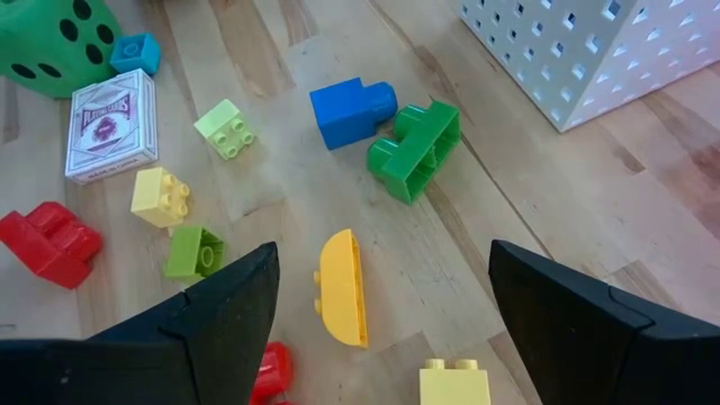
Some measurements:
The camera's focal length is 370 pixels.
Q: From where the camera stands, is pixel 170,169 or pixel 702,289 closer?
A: pixel 702,289
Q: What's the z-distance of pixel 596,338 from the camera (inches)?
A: about 2.6 inches
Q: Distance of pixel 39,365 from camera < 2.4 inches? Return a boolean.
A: true
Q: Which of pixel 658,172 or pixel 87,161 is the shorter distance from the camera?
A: pixel 658,172
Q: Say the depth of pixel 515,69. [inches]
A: about 10.5 inches
